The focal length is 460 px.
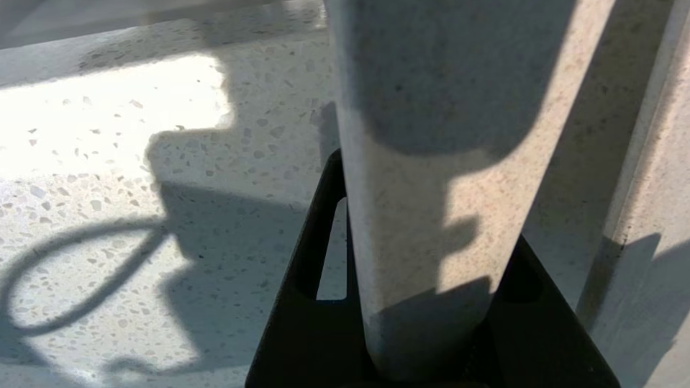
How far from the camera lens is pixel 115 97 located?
13.6cm

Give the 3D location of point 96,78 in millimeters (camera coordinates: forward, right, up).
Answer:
(131, -71, 33)

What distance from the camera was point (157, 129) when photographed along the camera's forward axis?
14.4cm

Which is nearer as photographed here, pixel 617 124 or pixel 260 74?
pixel 260 74

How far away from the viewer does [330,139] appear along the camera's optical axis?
0.154 m

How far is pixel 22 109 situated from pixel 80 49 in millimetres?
25

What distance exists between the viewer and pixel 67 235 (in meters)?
0.161

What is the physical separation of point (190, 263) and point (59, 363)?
82 millimetres

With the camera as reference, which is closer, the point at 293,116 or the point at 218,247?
the point at 293,116

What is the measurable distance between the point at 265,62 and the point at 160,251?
8.4 centimetres

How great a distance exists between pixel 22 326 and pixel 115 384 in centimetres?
5.3

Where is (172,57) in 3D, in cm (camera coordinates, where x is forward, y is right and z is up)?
(13.2, -5.0, 3.9)

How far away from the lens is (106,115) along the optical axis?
13.9cm

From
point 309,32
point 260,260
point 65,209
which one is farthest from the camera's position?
point 260,260

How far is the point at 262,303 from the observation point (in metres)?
0.199

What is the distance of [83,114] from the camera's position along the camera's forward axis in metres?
0.137

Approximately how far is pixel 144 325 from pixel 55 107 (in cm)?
10.1

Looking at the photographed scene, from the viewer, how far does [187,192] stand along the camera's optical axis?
159 mm

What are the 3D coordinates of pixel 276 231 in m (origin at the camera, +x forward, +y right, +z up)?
(0.176, -0.026, -0.014)

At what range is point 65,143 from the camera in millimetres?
142

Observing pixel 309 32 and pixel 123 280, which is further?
pixel 123 280

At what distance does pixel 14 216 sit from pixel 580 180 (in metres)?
0.199

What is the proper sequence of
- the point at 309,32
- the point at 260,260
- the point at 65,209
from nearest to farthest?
the point at 309,32
the point at 65,209
the point at 260,260
